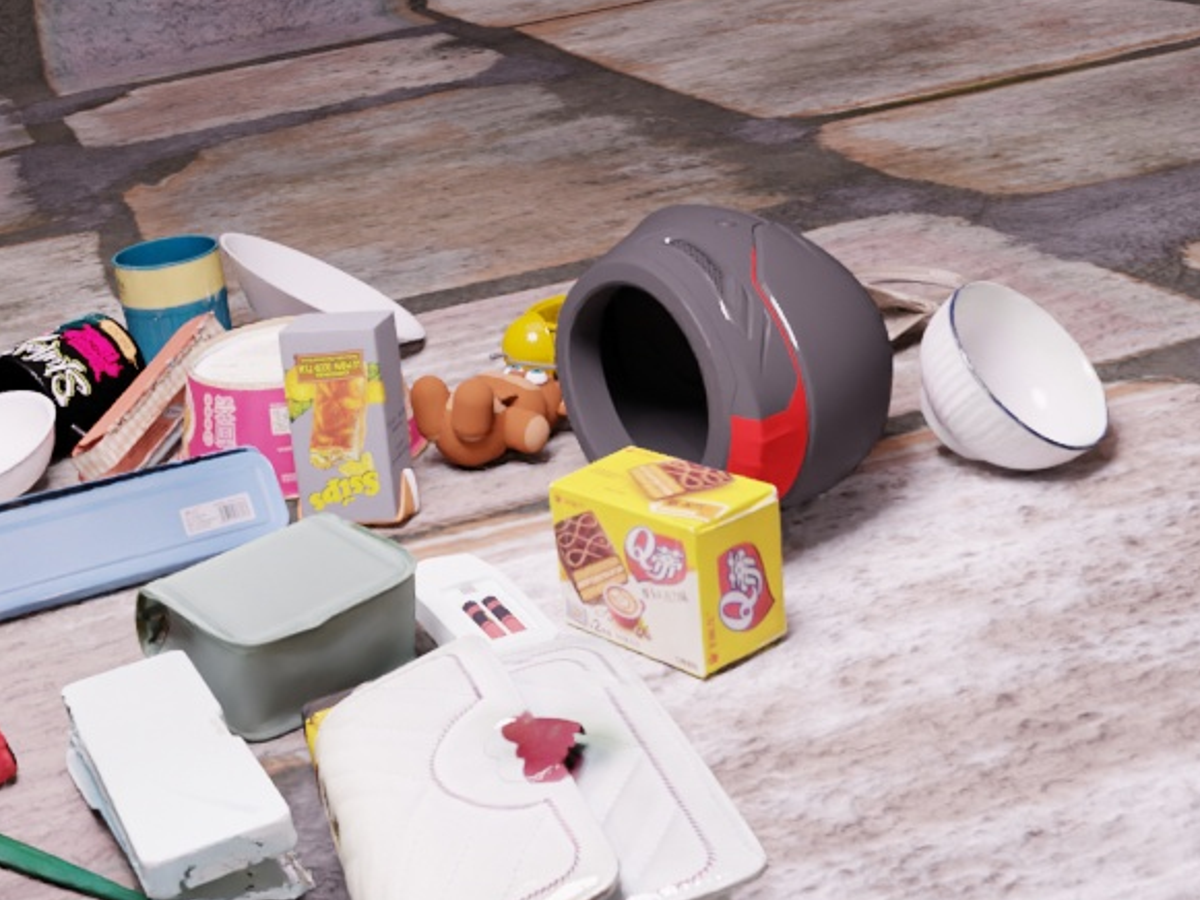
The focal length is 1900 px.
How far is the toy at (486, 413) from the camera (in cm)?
124.0
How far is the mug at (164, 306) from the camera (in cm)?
147.2
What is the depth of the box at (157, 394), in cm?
132.8
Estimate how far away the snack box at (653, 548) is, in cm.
96.5
